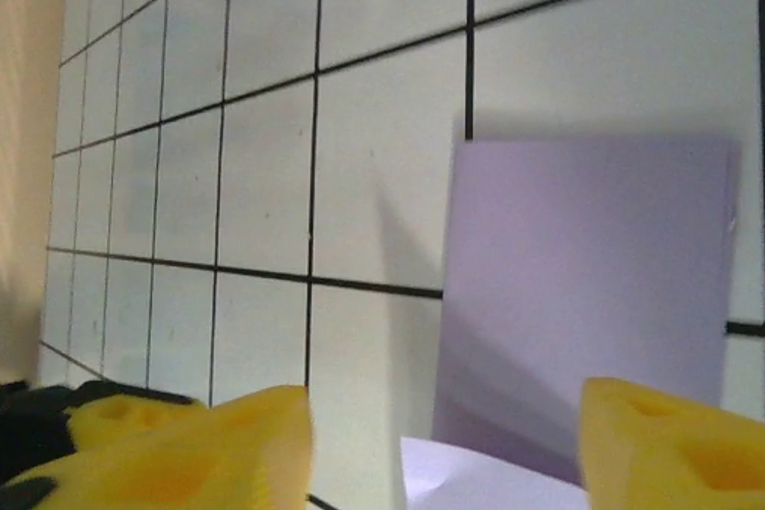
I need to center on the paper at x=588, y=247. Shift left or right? right
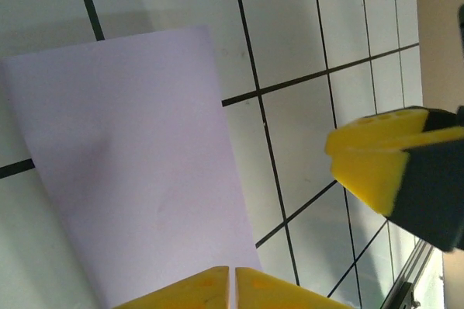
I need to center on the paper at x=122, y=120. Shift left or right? left
